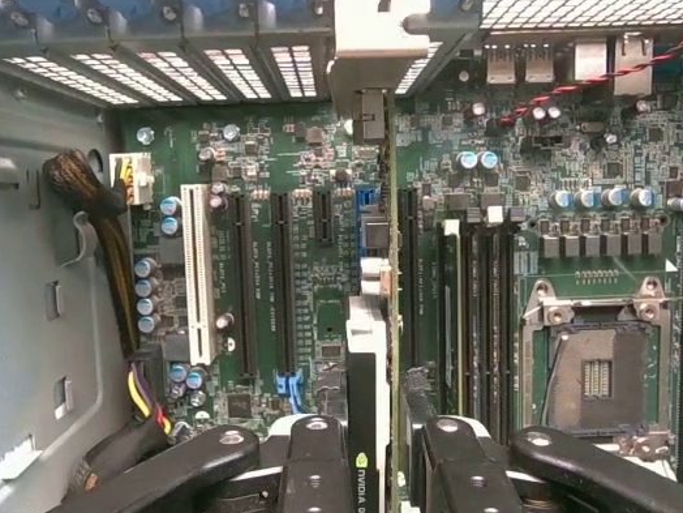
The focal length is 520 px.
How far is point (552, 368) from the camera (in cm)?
25.9
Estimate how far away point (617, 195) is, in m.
0.249
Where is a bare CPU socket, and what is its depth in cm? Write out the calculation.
Position in the image: (596, 362)
Edges: (522, 356), (669, 356)
Apparent size = 669 - 522 = 147 px
Physical size ≈ 7.7 cm
Depth = focal length × physical size / apparent size = 520 × 7.7 / 147 = 27.2 cm
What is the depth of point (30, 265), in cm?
18.4
